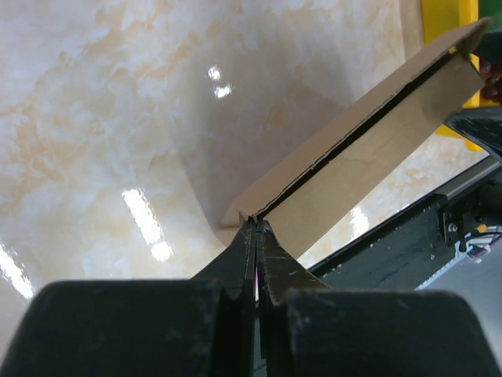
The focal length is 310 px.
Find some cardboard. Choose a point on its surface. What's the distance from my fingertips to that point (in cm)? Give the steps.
Where the fingertips would meet: at (256, 228), depth ≈ 14.9 cm
Cardboard: at (321, 181), depth ≈ 16.7 cm
Ahead = object depth - fingertip depth = 16.7 - 14.9 = 1.8 cm
Right of the fingertips ≈ 3.5 cm
Down from the fingertips ≈ -2.3 cm
Straight-line distance = √(ahead² + right² + down²) = √(1.8² + 3.5² + (-2.3)²) = 4.6 cm
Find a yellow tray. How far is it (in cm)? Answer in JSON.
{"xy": [441, 15], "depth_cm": 32.0}
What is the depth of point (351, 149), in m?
0.173
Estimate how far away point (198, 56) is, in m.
0.246
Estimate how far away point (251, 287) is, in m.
0.075
